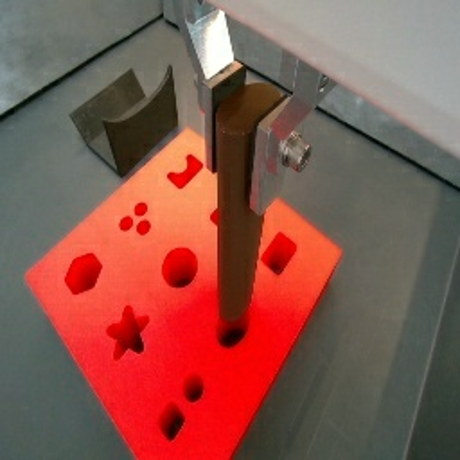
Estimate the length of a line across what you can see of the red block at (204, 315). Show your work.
Actual span ~ 22.5 cm
Edge pixels: (102, 203), (269, 387)
Span in pixels = sqrt((269 - 102)**2 + (387 - 203)**2) = 248 px
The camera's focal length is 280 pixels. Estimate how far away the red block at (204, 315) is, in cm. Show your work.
Distance = focal length * actual span / span in pixels = 280 * 22.5 / 248 = 25.4 cm
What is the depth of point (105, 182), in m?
0.396
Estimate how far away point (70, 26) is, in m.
0.506
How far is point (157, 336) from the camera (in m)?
0.247
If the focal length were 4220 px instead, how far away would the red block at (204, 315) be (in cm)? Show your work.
Distance = focal length * actual span / span in pixels = 4220 * 22.5 / 248 = 382.9 cm
